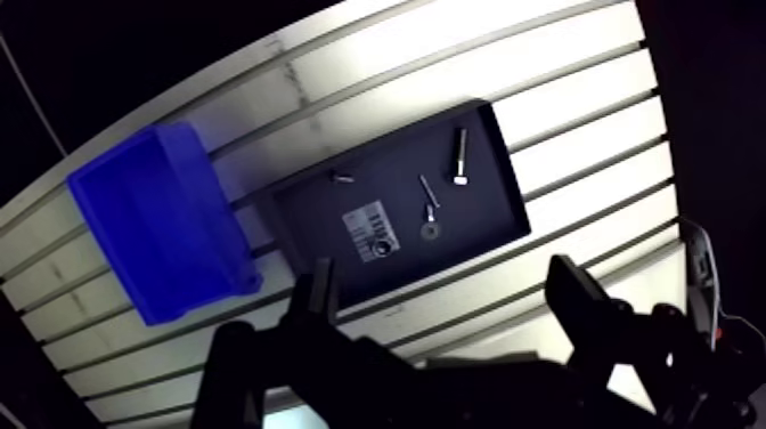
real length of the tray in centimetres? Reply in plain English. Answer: It comes to about 20.8 centimetres.
